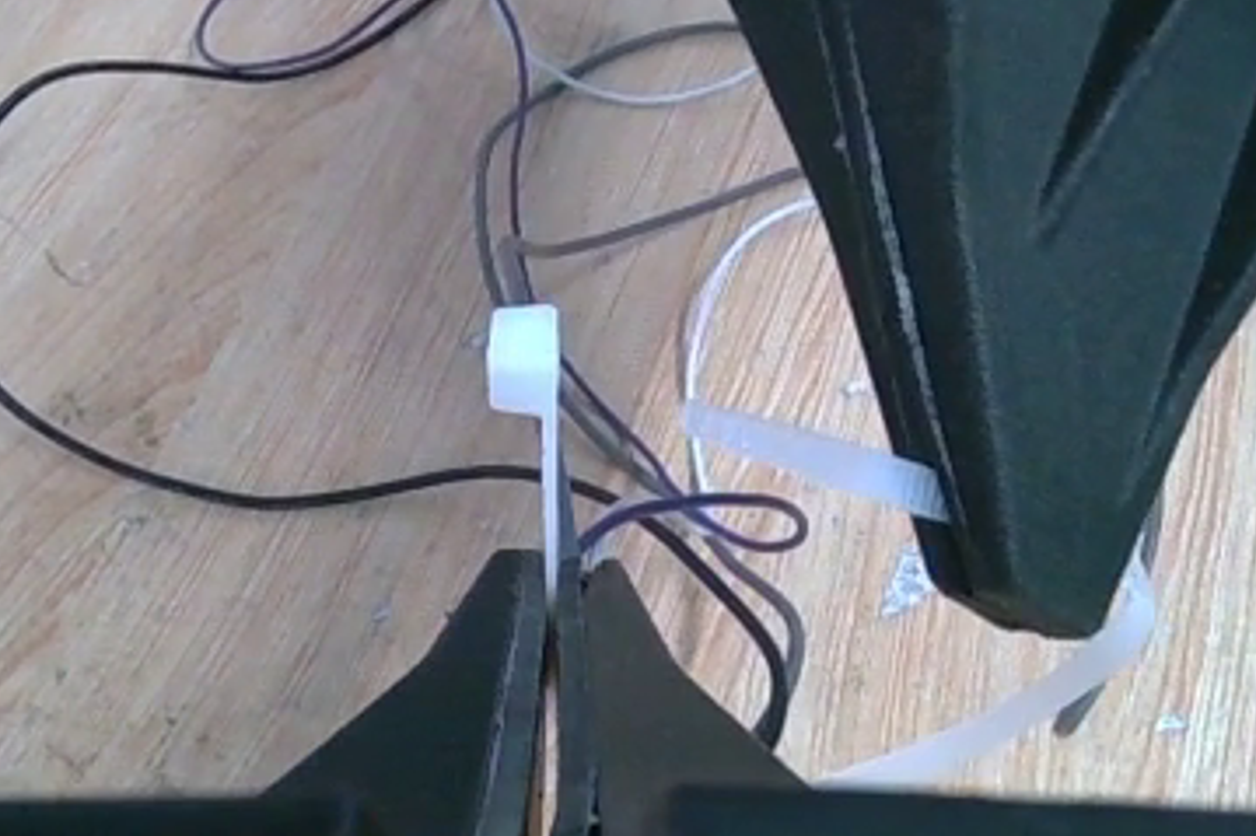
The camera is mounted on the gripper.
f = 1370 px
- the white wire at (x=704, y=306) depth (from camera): 12.1 in
